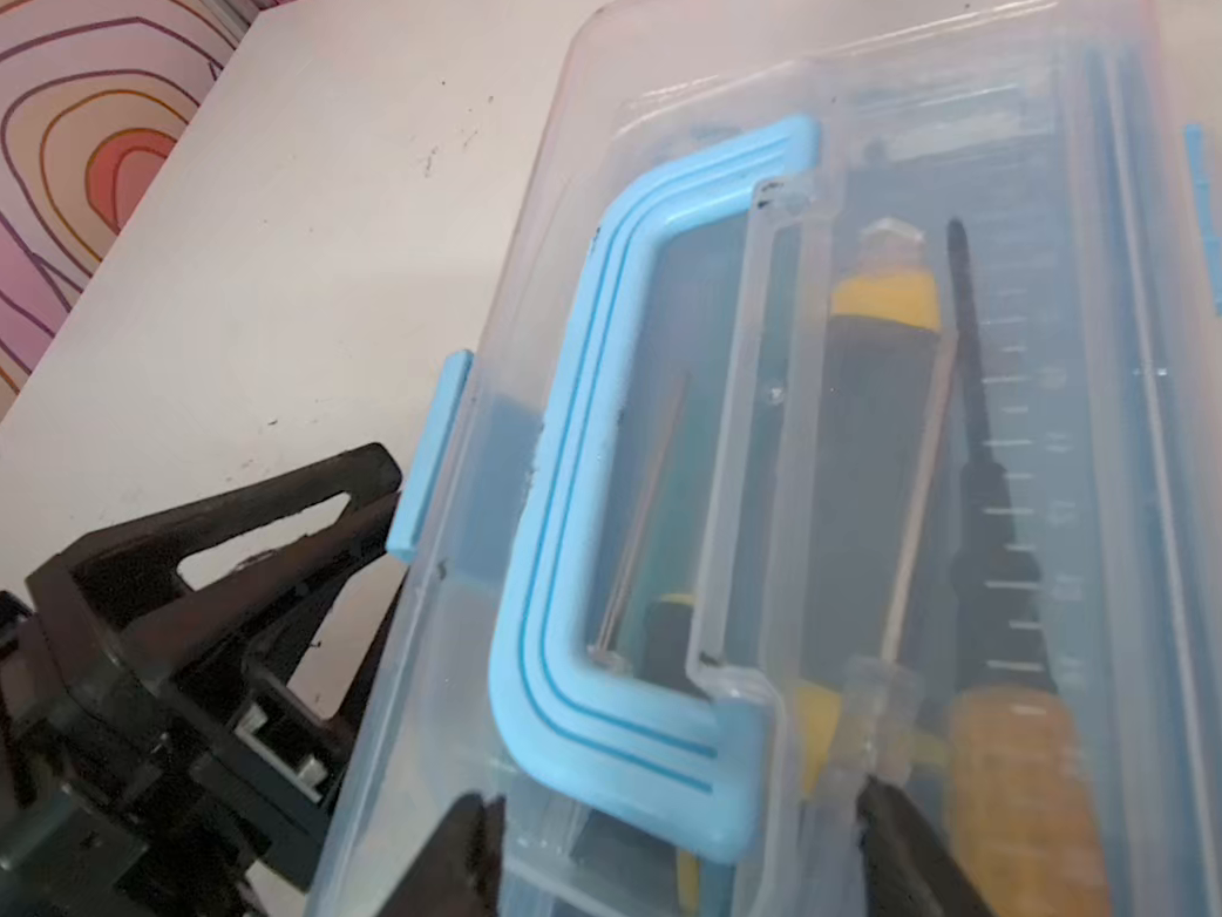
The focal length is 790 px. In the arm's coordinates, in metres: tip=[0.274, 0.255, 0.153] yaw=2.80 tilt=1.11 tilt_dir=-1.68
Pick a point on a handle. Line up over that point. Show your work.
Handle: pixel (557, 511)
Spot straight below the gripper: (887, 893)
Gap right in the image ≈ -0.029 m
Gap up in the image ≈ 0.054 m
Image right, in the arm's axes = (cos(yaw), sin(yaw)) = (cos(2.80), sin(2.80)) = (-0.942, 0.335)
Image up, in the arm's axes = (-sin(yaw), cos(yaw)) = (-0.335, -0.942)
Move = gap right × image right + gap up × image up = -0.029 × (-0.942, 0.335) + 0.054 × (-0.335, -0.942) = (0.009, -0.061) m
Goal = tip + move = (0.274, 0.255) + (0.009, -0.061) = (0.283, 0.194) m
Distance to move = √(0.009² + (-0.061)²) = 0.062 m
Lined up already (within 0.02 m)? 0.062 ≥ 0.02, so no
